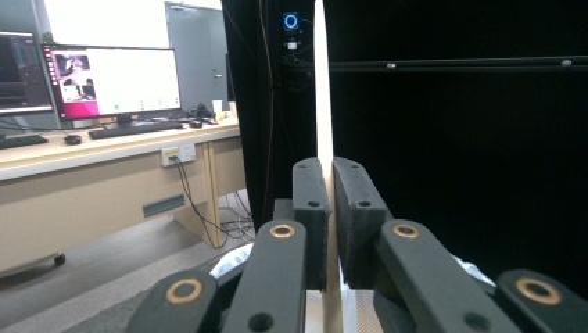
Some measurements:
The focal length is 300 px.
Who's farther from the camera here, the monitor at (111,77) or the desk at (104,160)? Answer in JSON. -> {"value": "monitor"}
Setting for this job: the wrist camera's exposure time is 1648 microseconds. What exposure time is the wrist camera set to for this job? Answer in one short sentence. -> The wrist camera's exposure time is set to 1648 microseconds.
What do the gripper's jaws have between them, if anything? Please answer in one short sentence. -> The jaws have a long, thin, pale strip standing upright between them.
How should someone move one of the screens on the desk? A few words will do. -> Unplug it, lift with both hands.
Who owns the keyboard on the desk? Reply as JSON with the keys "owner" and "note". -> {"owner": null, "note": "The photo doesn't show who owns the keyboard, so I can't tell."}
